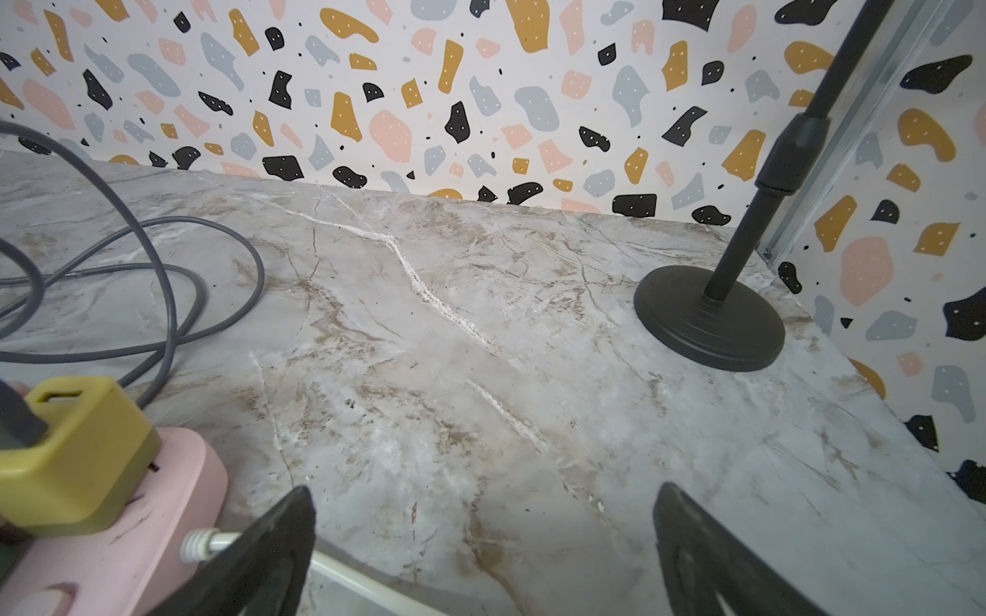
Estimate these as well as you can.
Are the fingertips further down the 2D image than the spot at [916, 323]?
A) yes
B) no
A)
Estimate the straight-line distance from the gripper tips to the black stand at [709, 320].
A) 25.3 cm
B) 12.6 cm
A)
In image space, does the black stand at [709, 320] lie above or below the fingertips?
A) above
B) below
A)
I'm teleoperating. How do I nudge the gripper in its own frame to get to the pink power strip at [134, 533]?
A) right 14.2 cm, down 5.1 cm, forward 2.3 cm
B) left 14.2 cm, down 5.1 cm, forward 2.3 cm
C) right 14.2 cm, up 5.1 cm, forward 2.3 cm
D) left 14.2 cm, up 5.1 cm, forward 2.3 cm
B)
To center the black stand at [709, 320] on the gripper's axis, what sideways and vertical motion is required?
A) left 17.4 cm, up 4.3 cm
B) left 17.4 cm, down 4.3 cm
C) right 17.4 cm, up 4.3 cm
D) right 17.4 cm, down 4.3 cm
D)
